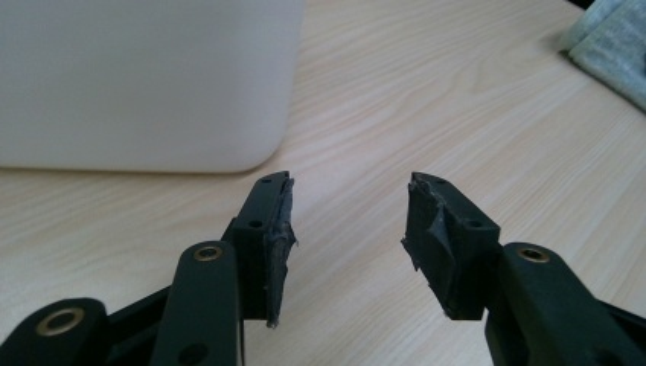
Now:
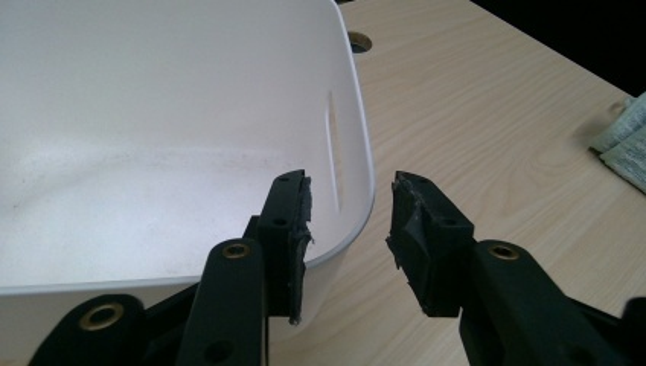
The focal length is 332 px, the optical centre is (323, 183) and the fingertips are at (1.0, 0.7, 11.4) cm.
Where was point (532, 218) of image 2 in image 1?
[502, 96]
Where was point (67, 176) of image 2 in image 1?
out of view
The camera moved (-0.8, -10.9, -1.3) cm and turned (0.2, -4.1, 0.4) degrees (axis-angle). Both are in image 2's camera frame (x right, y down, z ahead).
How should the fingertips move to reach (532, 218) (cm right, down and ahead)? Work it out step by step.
Same point in image 1: (502, 96)
Lens distortion: small
Without the rotation = (502, 96) rotated by (-0.2, 4.1, -0.4) degrees = (533, 92)
Shift in y = 92 - 218 = -126 px
Pixels from centre = 92 - 183 = -91 px
Depth = (focal length × move down - pixels from centre × move ahead) / shift = (332 × (-10.9) - (-91) × (-1.3)) / (-126) = (-3618.8 - 118.3) / (-126) = -3737.1 / (-126) = 29.7 cm
Right of the camera ≈ 18.9 cm
Down from the camera ≈ 3.2 cm
Offset = (right, down, depth) - fingertips = (18.9, 3.2, 29.7) - (1.0, 0.7, 11.4) = (17.9, 2.5, 18.3) cm
Between the fingers? no
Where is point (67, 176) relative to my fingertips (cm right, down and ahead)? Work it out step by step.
Same point in image 1: out of view, so can't triangulate
Depth ≈ 26.1 cm
Right of the camera ≈ -20.3 cm
Down from the camera ≈ -0.6 cm
Offset = (right, down, depth) - fingertips = (-20.3, -0.6, 26.1) - (1.0, 0.7, 11.4) = (-21.3, -1.3, 14.7) cm
Between the fingers? no
